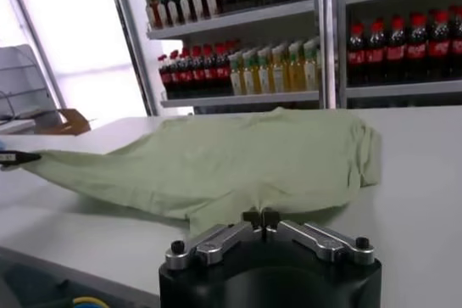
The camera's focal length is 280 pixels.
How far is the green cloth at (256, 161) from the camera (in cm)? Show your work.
Physical size ≈ 51.6 cm
Edge pixels: (88, 195), (379, 138)
Apparent size = √((379 - 88)² + (195 - 138)²) = 297 px
Depth = focal length × physical size / apparent size = 280 × 51.6 / 297 = 48.6 cm
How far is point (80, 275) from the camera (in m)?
0.334
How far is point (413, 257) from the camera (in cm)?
27.7
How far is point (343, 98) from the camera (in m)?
1.176
